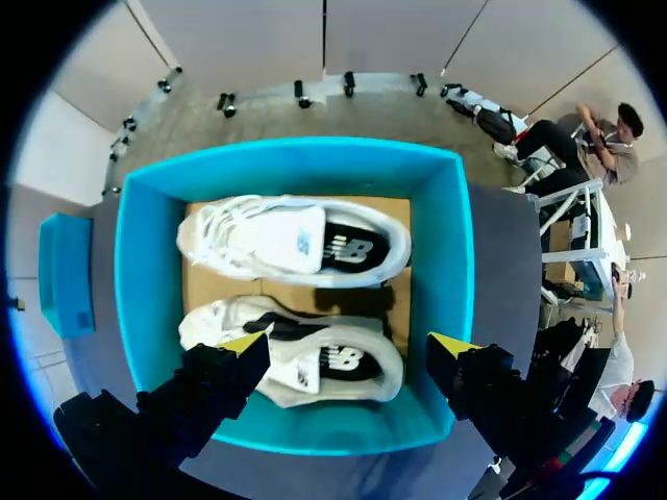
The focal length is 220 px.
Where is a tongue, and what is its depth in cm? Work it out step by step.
Location: (283, 236)
Edge pixels: (277, 208), (277, 267)
Span in pixels = 267 - 208 = 59 px
Actual span ~ 5.1 cm
Distance = focal length * actual span / span in pixels = 220 * 5.1 / 59 = 19.0 cm
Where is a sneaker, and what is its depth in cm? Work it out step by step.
Location: (304, 252)
Edge pixels: (290, 284), (298, 197)
Span in pixels = sqrt((298 - 290)**2 + (284 - 197)**2) = 87 px
Actual span ~ 7.5 cm
Distance = focal length * actual span / span in pixels = 220 * 7.5 / 87 = 19.0 cm
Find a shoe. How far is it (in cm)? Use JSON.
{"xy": [327, 358], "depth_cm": 20.8}
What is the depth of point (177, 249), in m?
0.267
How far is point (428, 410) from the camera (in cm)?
20.4
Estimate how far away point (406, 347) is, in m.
0.294
